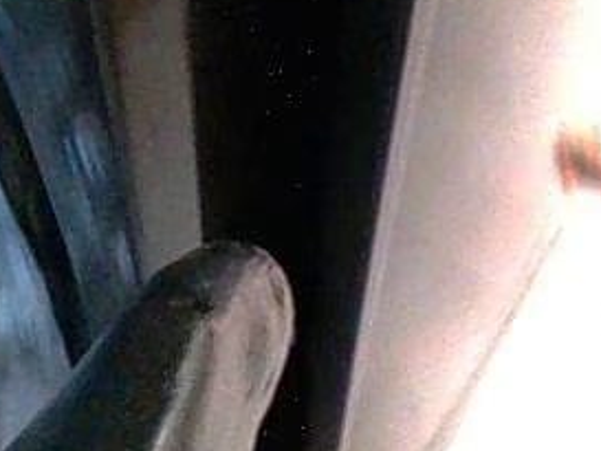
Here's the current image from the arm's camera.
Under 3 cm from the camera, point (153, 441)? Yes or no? no
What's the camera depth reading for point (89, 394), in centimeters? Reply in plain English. Judging by eye, point (89, 394) is 7 cm from the camera.
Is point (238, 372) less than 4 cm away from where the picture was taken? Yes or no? no
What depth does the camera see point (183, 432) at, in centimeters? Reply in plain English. Relative to the camera, point (183, 432) sits at a depth of 7 cm.
